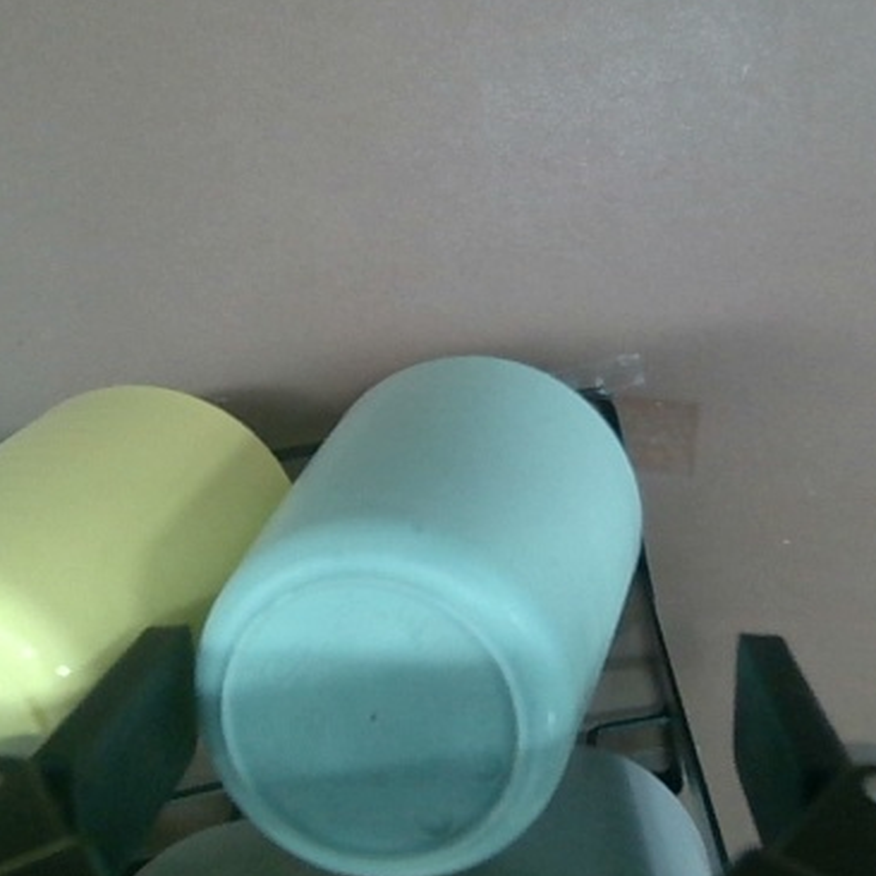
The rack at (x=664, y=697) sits 6.1 inches from the gripper's fingertips.
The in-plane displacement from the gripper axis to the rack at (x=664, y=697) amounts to 2.1 inches right and 3.0 inches down.
